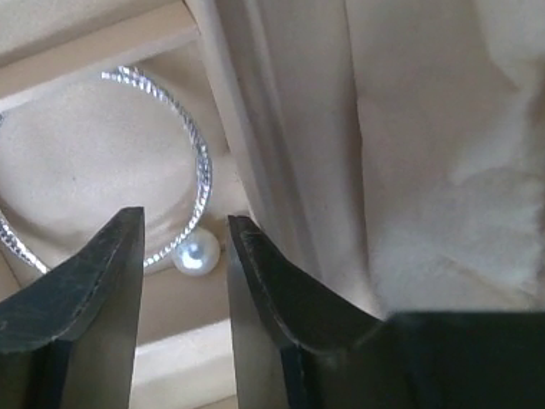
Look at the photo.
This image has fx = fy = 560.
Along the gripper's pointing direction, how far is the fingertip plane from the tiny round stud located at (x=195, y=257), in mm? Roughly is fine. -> 8
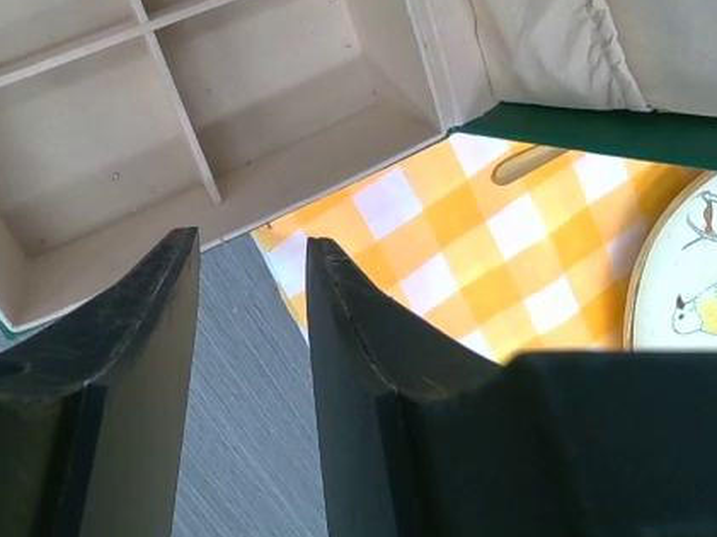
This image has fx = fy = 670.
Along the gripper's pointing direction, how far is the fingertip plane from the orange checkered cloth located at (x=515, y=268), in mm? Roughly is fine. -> 93
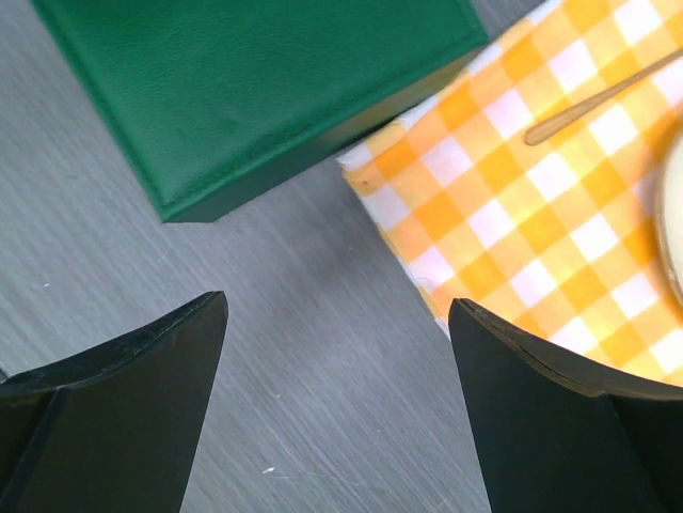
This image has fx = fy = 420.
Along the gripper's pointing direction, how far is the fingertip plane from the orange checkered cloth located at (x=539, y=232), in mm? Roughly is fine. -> 110
